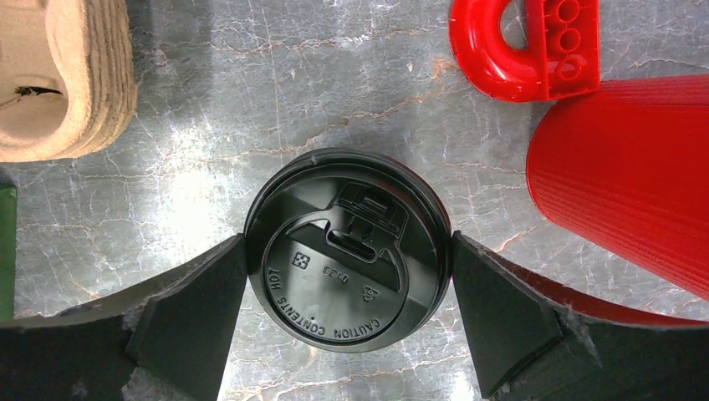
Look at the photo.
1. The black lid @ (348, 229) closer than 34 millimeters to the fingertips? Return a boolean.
True
